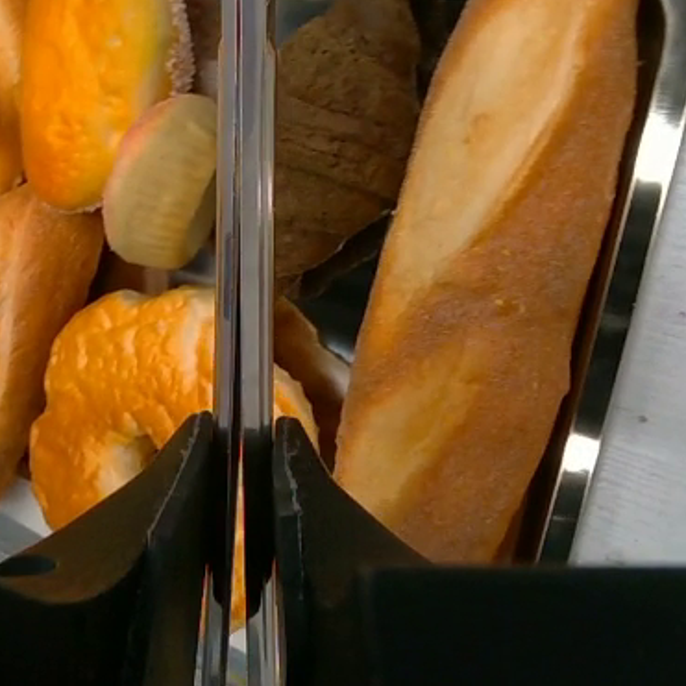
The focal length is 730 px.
**Question:** Please estimate the fingertips' distance from the doughnut near (128, 404). Give it in centimetres. Number only.
**Answer:** 14.6

**Question:** Tell me whether the jaws would still fall short of the dark pastry near (341, 108) once pushed 20 cm along their axis. Return a boolean.
**Answer:** false

**Question:** For the dark pastry near (341, 108), what's the left/right correction for the gripper in centimetres?
**Answer:** right: 2.6

